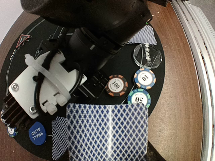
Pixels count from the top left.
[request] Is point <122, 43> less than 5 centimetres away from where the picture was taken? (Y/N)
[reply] N
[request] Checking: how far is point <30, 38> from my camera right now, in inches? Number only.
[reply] 11.1
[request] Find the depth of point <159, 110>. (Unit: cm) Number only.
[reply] 18.5
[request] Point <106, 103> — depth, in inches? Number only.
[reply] 7.7
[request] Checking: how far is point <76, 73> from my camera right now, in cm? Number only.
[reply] 11.9
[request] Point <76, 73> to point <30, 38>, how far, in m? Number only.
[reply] 0.306
